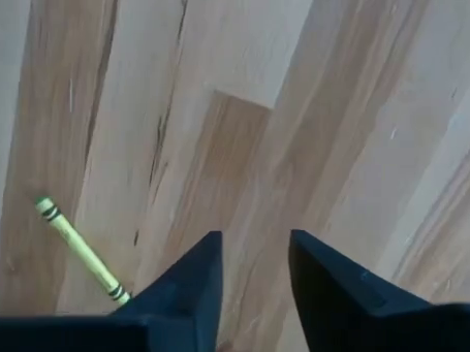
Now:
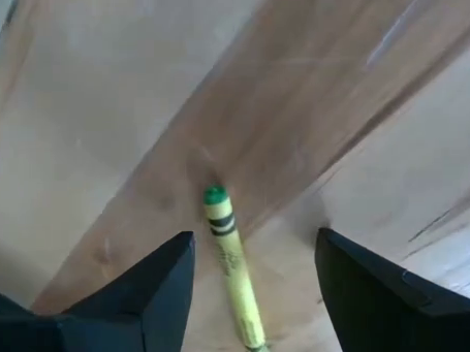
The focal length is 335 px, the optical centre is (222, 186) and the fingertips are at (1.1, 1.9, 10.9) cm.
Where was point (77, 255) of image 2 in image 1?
out of view
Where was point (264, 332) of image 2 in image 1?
[116, 279]
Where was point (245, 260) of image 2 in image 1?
[76, 232]
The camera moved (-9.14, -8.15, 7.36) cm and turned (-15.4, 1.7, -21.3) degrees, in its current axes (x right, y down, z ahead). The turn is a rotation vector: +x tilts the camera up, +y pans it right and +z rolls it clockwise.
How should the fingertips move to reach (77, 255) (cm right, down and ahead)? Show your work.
Match in image 1: out of view, so can't triangulate
Depth by eye ≈ 12.9 cm
Right of the camera = (x - centre x) * depth / focal length = (77 - 222) * 12.9 / 335 = -5.6 cm
Down from the camera = (y - centre y) * depth / focal length = (255 - 186) * 12.9 / 335 = 2.7 cm
Offset = (right, down, depth) - fingertips = (-5.6, 2.7, 12.9) - (1.1, 1.9, 10.9) = (-6.7, 0.8, 2.0) cm
Between the fingers? no
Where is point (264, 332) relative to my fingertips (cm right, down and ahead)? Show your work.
Match in image 1: (116, 279)
Lens distortion: small
With the camera's turn undone = (116, 279) rotated by (15.4, -1.7, 21.3) degrees = (98, 143)
Disparity in y = 143 - 332 = -189 px
Pixels from centre = 143 - 186 = -43 px
Depth = (focal length * move down - pixels from centre * move ahead) / disparity = (335 * (-8.15) - (-43) * 7.36) / (-189) = (-2730.25 - (-316.48)) / (-189) = -2413.77 / (-189) = 12.8 cm
Right of the camera = (x - centre x) * depth / focal length = (264 - 222) * 12.8 / 335 = 1.6 cm
Down from the camera = (y - centre y) * depth / focal length = (332 - 186) * 12.8 / 335 = 5.6 cm
Offset = (right, down, depth) - fingertips = (1.6, 5.6, 12.8) - (1.1, 1.9, 10.9) = (0.5, 3.7, 1.9) cm
Between the fingers? no
